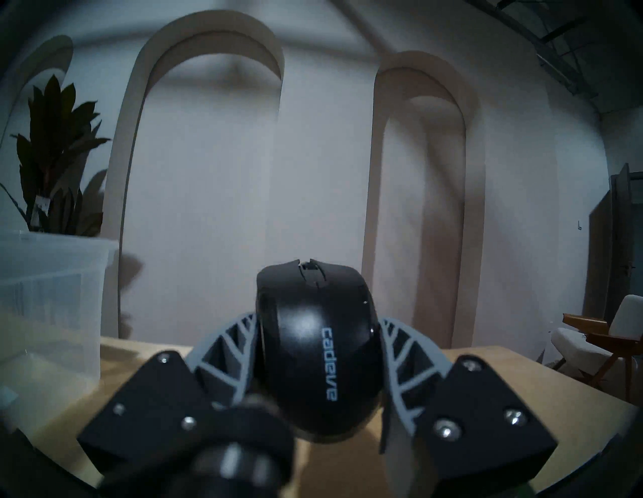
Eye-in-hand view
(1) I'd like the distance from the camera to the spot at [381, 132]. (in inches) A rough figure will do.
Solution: around 60 inches
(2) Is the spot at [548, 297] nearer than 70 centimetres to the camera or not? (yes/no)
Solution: no
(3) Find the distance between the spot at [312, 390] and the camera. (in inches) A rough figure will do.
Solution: around 3 inches
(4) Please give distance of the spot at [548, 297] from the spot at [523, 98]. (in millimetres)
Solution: around 1565 millimetres
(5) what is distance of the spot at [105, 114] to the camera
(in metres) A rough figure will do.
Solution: around 1.00 metres
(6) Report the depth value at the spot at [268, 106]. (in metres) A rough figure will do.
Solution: around 1.35 metres
